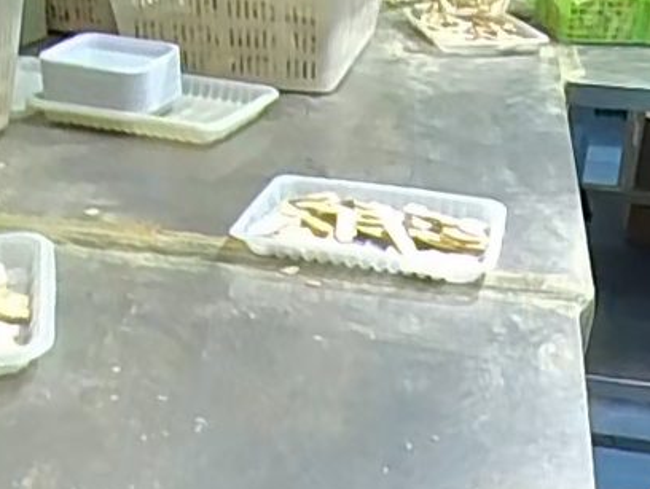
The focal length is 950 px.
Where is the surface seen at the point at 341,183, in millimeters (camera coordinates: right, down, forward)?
(17, -63, 983)

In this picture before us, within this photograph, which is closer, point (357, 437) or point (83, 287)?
point (357, 437)

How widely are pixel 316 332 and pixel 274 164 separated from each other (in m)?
0.42

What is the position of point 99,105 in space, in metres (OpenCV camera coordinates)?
(-0.291, -0.179, 1.242)

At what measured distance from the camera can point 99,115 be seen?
1.21 metres

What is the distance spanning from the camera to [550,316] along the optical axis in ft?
2.54

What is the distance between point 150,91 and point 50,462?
73.3 centimetres

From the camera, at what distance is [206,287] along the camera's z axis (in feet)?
2.67

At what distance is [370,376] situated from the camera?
686mm

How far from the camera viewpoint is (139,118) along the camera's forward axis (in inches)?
45.90

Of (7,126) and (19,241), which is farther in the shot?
(7,126)

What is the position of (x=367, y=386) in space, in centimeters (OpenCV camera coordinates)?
(3.0, 10.0, 67.5)

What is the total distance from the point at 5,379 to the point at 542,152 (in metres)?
0.71

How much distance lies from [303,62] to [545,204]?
1.764 ft

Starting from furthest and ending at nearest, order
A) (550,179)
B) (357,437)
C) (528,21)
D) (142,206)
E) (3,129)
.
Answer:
1. (528,21)
2. (3,129)
3. (550,179)
4. (142,206)
5. (357,437)

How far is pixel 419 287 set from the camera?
0.81 metres

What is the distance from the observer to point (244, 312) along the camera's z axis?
2.543 ft

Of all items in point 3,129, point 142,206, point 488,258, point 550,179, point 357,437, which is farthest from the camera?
point 3,129

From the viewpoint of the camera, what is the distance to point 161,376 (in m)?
0.68

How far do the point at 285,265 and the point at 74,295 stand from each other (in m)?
0.18

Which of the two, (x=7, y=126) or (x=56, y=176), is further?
(x=7, y=126)

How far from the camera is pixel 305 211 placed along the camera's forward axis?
3.037ft

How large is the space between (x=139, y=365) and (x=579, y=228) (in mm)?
467
